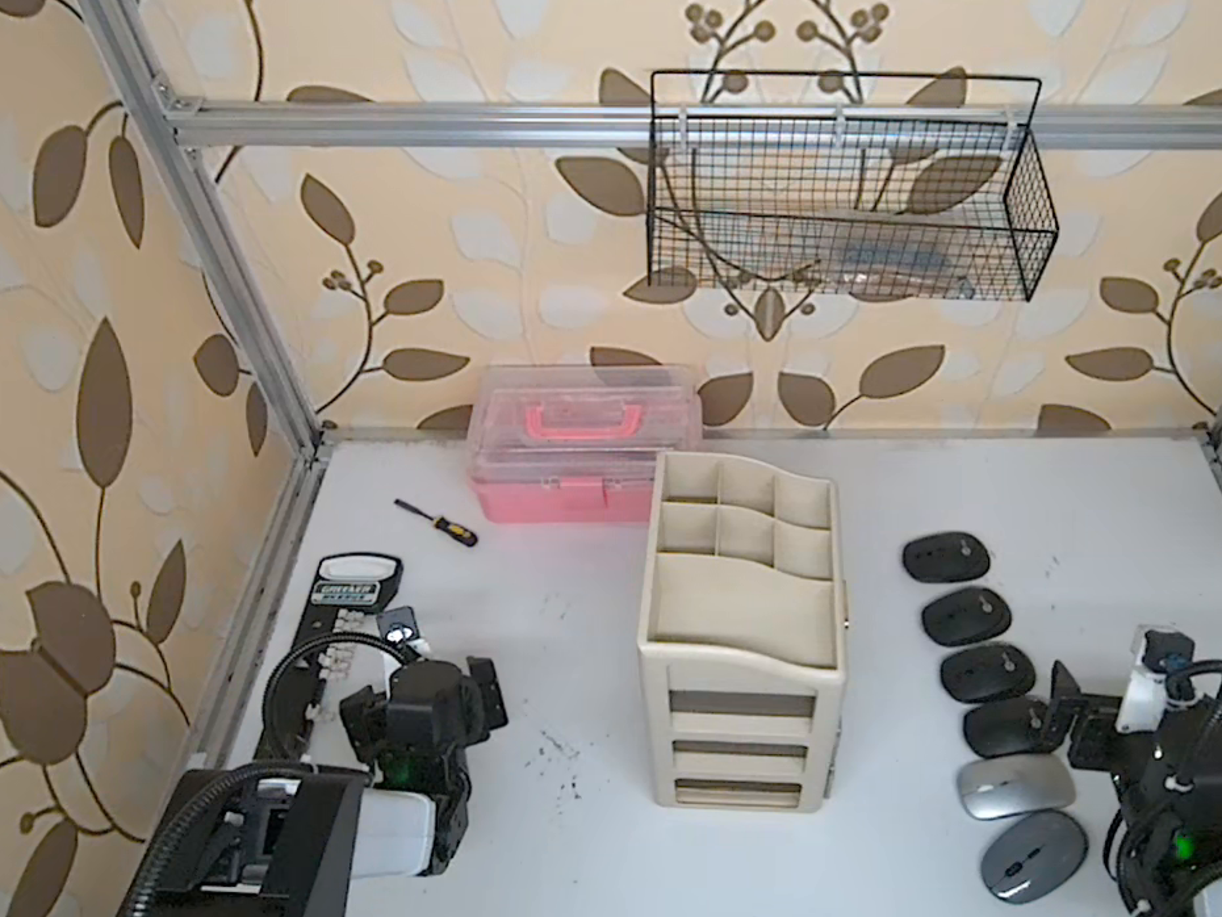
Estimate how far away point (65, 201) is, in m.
0.833
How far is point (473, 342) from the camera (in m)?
1.161
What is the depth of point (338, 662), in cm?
100.7
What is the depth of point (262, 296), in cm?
111.7
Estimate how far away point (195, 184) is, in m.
0.986
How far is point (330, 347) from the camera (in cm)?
116.8
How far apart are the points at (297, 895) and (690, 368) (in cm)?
80.4
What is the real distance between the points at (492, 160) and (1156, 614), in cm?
86.3
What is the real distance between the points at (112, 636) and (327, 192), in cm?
49.4
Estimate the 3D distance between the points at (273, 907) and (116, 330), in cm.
65.5
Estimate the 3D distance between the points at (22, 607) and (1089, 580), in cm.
103.0
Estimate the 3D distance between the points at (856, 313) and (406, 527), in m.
0.588
